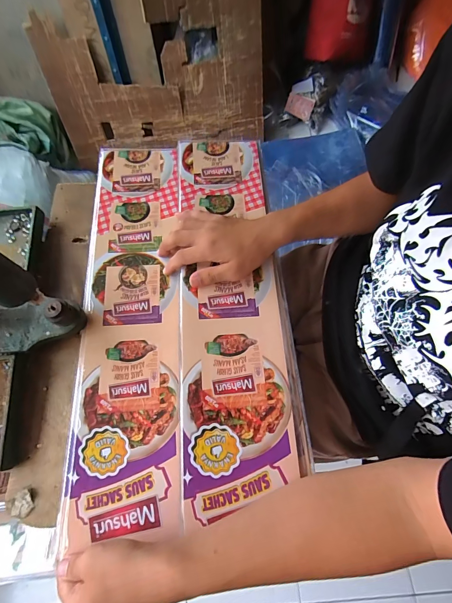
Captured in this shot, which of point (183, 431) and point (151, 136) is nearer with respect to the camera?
point (183, 431)

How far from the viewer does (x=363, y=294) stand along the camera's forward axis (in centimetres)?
44.5

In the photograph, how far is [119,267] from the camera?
46.0cm

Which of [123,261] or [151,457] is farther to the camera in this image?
[123,261]

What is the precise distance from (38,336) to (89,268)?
12.0 cm

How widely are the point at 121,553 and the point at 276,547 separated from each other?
0.14m

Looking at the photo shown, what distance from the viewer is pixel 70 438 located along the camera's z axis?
383 mm

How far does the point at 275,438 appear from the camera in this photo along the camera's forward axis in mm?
362

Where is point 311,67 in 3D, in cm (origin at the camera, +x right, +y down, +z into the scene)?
(42.5, -115.6, 155.4)

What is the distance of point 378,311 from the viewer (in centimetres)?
38.6

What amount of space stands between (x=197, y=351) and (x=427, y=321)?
25.3cm

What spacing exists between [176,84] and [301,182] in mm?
643

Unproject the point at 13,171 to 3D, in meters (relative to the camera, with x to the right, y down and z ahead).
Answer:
(-0.753, -0.461, 1.114)

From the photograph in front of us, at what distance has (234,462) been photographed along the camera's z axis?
0.35 m

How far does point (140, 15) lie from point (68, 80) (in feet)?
1.15

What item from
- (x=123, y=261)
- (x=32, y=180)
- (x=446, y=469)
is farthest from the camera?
(x=32, y=180)

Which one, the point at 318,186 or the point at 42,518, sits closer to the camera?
the point at 42,518

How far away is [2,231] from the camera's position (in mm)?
474

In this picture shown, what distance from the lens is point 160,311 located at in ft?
1.44

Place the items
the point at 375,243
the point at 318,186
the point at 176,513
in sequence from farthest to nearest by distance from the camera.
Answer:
the point at 318,186 > the point at 375,243 > the point at 176,513

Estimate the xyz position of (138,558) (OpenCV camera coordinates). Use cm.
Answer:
(-7.9, 23.1, 28.2)

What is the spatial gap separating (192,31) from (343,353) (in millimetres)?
1317

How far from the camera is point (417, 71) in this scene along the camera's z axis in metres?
1.73
